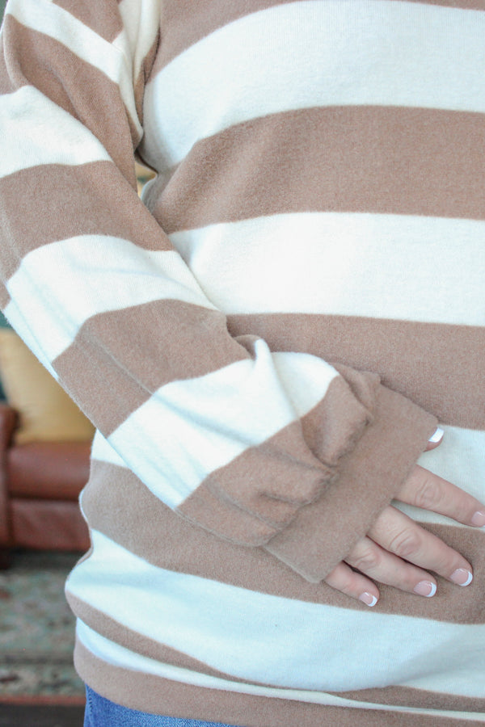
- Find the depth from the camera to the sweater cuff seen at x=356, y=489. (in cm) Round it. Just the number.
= 50
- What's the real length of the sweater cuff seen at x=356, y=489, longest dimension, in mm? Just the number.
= 103
